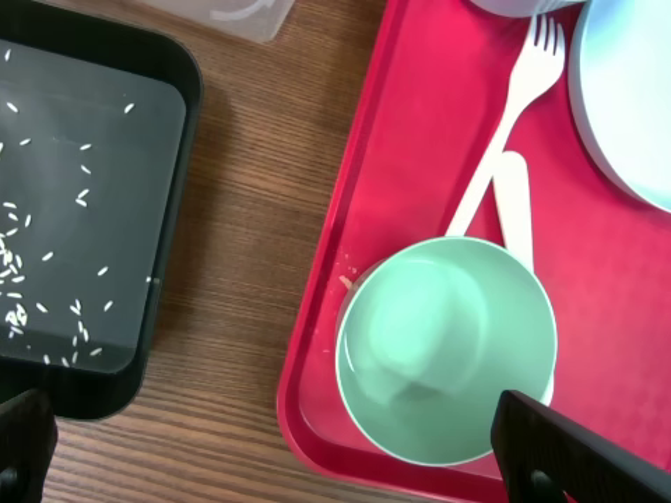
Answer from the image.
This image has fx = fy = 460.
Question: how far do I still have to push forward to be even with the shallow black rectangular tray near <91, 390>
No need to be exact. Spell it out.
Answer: Eleven centimetres

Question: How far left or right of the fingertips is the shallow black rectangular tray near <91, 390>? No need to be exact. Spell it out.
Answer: Ten centimetres to the left

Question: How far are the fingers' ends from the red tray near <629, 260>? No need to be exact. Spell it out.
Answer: Thirty-one centimetres

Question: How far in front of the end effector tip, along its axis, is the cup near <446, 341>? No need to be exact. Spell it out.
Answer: Fifteen centimetres

